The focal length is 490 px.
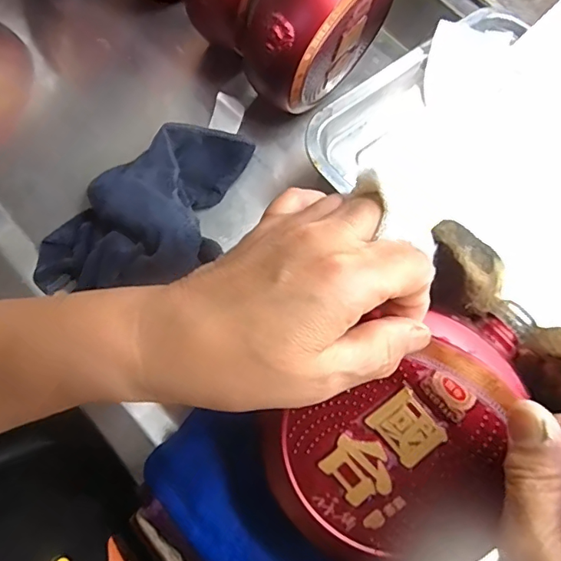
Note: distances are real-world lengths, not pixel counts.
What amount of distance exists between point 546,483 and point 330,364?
0.306ft

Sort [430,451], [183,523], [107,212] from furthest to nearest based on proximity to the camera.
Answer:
[107,212] > [183,523] > [430,451]

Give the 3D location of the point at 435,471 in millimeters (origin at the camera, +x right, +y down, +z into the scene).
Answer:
(73, 91, 251)

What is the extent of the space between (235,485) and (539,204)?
0.317m

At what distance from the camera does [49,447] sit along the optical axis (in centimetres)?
38.4

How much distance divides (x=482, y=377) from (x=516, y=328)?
0.198 ft

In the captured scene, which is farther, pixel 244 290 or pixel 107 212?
pixel 107 212

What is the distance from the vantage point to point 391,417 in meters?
0.253

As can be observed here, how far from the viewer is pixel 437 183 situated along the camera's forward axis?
0.412m

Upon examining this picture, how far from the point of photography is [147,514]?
28.2cm

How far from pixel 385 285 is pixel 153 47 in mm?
408

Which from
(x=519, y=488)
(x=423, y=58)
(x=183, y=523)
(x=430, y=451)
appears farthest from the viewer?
(x=423, y=58)

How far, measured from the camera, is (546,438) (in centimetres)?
20.8

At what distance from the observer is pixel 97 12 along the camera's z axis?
0.520 meters

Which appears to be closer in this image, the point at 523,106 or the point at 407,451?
the point at 407,451

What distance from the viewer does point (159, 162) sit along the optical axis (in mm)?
393

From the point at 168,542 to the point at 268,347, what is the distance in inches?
6.75

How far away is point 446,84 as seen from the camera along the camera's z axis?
0.419 metres

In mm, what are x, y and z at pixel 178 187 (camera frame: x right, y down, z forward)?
(-81, -73, 380)

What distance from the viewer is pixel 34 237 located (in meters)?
0.368

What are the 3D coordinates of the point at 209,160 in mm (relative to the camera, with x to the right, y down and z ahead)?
(-60, -101, 407)

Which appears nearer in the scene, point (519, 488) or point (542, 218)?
point (519, 488)

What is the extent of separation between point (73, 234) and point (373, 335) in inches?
10.32
